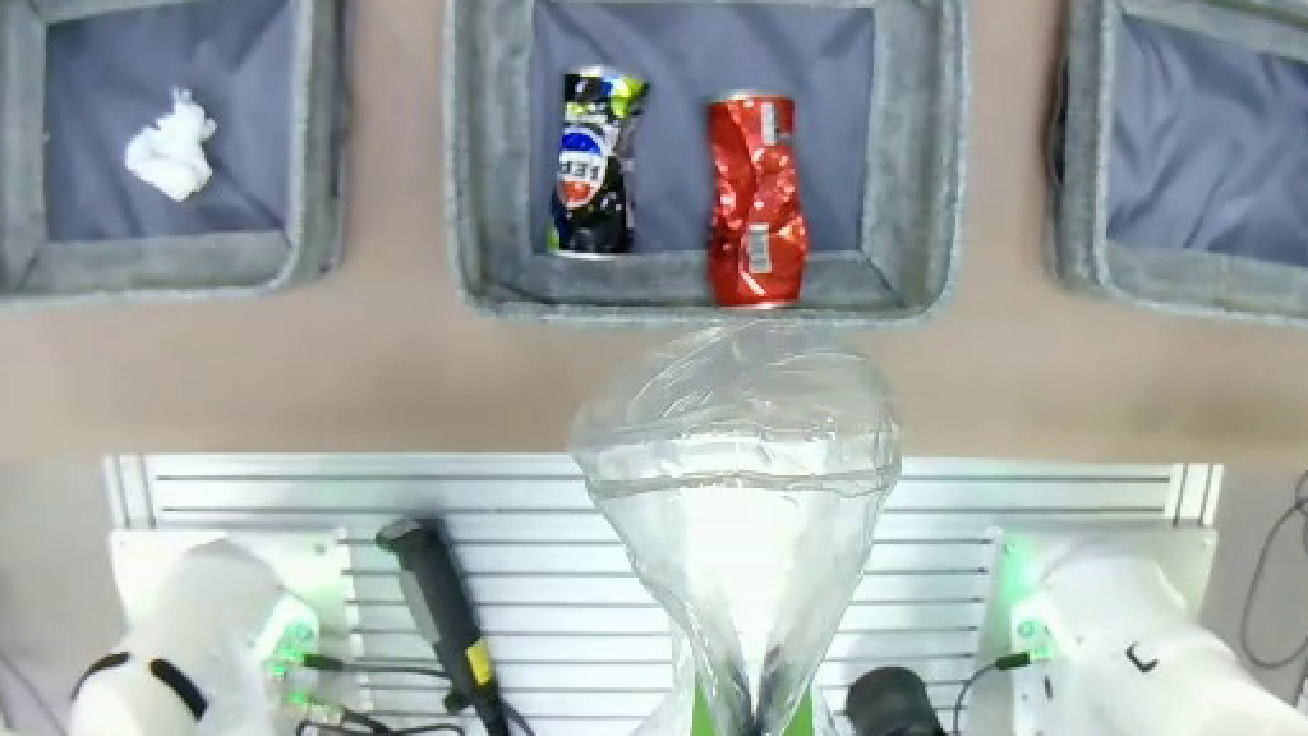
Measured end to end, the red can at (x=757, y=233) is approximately 124 millimeters.
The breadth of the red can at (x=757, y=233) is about 49 millimeters.
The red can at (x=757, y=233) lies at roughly 517 millimeters from the camera.
